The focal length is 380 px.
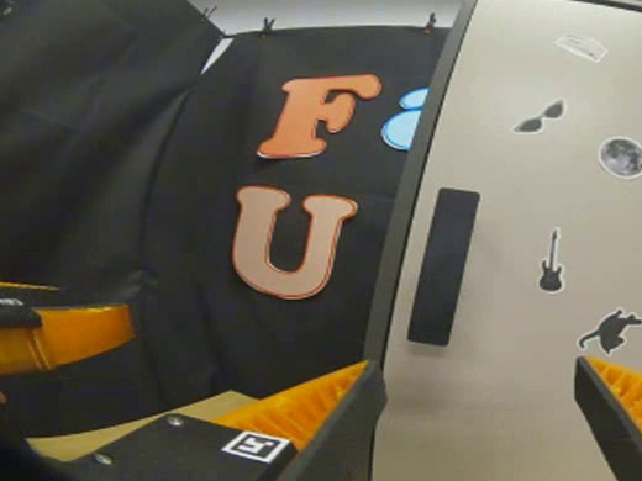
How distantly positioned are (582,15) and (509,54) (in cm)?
12.0

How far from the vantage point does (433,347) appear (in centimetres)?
29.8

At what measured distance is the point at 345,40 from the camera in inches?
37.72

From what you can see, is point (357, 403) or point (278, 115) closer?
point (357, 403)

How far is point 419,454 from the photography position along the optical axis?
11.77 inches

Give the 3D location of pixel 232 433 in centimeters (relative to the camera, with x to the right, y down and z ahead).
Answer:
(-3.3, 6.1, 9.1)

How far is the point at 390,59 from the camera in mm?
885

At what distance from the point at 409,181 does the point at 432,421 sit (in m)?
0.249

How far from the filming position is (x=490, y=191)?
28.8 cm

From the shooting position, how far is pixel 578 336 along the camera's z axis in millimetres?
243

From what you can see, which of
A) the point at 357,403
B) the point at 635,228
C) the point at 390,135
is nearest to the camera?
the point at 357,403

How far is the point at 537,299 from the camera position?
26.2 centimetres

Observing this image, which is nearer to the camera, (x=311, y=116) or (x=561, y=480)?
(x=561, y=480)

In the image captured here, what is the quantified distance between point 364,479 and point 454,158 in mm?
387

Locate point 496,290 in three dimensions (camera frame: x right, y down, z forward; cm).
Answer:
(14.1, 4.8, 27.9)

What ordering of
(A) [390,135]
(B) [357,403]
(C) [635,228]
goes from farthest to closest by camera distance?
(A) [390,135] → (C) [635,228] → (B) [357,403]

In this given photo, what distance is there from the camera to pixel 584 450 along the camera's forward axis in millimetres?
225

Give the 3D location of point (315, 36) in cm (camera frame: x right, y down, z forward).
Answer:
(-8.9, -70.0, 99.9)

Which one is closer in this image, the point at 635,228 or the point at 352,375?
the point at 352,375

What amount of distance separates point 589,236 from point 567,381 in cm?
14.7

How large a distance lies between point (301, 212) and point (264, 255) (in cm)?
16.2

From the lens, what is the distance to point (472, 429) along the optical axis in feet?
0.913

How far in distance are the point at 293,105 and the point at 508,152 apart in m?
0.808
